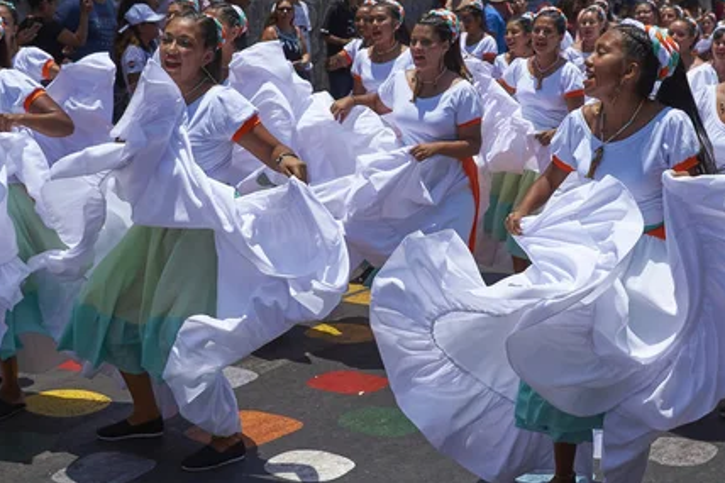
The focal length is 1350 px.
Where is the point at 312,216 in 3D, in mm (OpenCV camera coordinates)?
(-199, -101, 5391)

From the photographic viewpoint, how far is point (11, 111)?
595cm

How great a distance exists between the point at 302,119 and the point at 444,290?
3.33m

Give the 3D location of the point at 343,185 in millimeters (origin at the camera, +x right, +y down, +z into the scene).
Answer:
(-107, -306, 7410)

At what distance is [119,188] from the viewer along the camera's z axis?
5.37 m

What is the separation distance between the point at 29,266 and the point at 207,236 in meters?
0.91

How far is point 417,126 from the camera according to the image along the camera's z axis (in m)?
7.16

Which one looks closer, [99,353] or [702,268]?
[702,268]

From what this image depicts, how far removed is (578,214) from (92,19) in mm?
8003

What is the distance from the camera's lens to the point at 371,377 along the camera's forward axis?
272 inches

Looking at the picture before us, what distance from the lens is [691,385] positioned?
14.6 feet

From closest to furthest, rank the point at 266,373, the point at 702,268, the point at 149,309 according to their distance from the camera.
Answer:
the point at 702,268 < the point at 149,309 < the point at 266,373

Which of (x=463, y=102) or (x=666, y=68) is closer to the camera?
(x=666, y=68)

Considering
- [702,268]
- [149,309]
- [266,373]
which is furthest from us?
[266,373]

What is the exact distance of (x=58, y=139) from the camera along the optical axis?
257 inches

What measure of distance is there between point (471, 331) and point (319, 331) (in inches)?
127

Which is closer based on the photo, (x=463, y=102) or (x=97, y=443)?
(x=97, y=443)

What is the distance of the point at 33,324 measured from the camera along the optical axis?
19.3 ft

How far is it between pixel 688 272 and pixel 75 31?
8097mm

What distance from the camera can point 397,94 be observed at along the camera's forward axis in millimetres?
7342

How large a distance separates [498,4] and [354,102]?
9.51 metres

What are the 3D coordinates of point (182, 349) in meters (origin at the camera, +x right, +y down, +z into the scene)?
(-0.68, 0.41, 5.10)

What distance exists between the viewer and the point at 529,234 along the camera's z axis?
475cm
